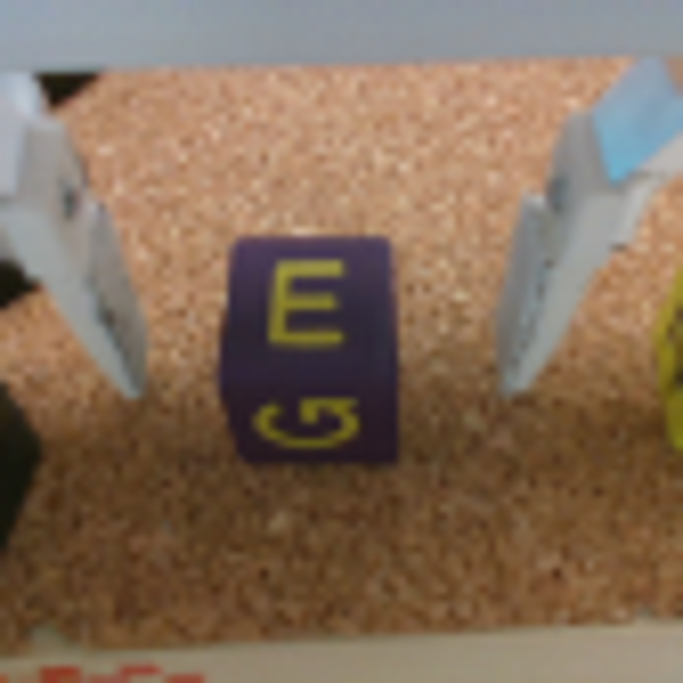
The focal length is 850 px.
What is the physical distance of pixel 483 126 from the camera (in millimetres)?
248

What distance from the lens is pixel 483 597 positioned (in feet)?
0.551

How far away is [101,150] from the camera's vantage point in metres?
0.247

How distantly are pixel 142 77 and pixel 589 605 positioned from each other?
0.198m

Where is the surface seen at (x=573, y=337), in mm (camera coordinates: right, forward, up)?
(53, 203, 1)

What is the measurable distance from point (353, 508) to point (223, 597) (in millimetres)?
32

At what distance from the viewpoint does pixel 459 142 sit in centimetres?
24.4

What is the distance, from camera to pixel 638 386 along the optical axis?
0.640 ft

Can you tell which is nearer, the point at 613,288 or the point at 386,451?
the point at 386,451

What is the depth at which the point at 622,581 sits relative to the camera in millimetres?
169

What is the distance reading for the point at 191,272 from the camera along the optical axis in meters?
0.219

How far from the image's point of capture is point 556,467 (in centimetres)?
18.4

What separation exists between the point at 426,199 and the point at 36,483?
12.1 cm

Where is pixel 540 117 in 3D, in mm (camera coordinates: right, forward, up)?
(55, 249, 65)

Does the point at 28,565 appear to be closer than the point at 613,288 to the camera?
Yes

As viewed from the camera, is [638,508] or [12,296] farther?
[12,296]

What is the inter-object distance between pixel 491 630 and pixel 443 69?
0.561 ft

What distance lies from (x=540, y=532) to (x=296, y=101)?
149 millimetres

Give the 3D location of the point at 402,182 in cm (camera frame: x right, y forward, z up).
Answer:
(1.5, 23.6, 4.4)

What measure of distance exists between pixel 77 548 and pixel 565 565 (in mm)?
99

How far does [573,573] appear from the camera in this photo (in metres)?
0.170
